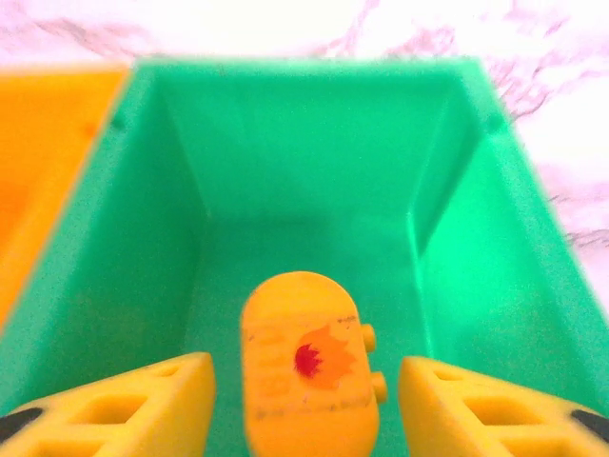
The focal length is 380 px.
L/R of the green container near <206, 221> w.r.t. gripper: Left.
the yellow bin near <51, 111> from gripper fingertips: 5.4 inches.
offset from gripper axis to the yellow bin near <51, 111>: Left 3.9 inches; up 2.1 inches.
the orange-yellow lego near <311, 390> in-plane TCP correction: Right 0.0 inches; down 0.1 inches.
